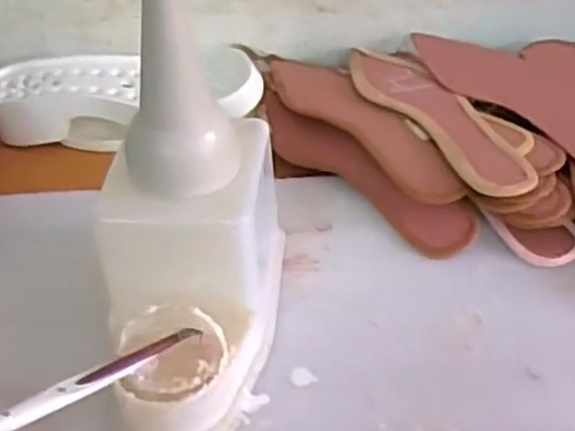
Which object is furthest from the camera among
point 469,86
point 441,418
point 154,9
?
point 469,86

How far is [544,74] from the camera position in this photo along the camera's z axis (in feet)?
2.201

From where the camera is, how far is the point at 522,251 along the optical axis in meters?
0.555

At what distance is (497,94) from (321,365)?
0.996 feet

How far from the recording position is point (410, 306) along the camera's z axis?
1.739ft

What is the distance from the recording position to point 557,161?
1.918 ft

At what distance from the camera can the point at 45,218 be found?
2.101 feet

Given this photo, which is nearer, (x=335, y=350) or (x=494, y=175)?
(x=335, y=350)

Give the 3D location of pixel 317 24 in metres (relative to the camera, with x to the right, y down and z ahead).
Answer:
(0.029, -0.186, 0.737)

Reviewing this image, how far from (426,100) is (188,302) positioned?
29.6 cm

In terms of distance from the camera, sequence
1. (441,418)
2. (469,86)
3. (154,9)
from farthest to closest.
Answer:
1. (469,86)
2. (441,418)
3. (154,9)

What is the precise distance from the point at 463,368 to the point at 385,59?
0.334 metres

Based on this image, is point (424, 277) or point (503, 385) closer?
point (503, 385)

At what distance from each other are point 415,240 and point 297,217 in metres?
0.096

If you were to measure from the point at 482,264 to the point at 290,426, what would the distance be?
191 mm

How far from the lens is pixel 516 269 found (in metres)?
0.546

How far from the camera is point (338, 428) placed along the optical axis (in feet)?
1.510

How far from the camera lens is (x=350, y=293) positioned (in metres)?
0.542

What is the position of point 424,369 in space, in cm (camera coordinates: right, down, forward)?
(8.9, 10.0, 48.8)

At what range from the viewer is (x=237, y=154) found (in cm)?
47.4

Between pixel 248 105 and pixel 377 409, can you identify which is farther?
pixel 248 105

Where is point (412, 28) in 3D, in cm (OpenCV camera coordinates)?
(12.2, -18.2, 73.6)

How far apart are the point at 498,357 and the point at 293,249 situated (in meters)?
0.172
